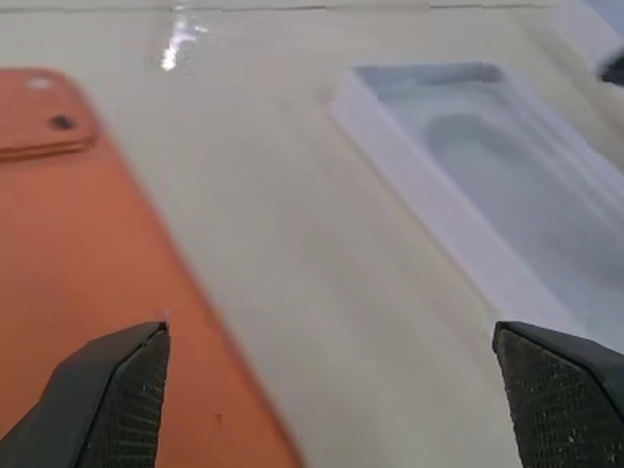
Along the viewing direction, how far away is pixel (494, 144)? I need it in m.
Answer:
0.289 m
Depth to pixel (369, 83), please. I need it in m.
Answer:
0.279 m
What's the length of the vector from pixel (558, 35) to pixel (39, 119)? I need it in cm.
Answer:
34.2 cm
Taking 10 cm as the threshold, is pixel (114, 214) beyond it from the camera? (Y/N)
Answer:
Y
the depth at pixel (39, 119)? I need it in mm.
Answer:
191 mm
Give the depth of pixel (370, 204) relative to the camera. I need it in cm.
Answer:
23.0 cm
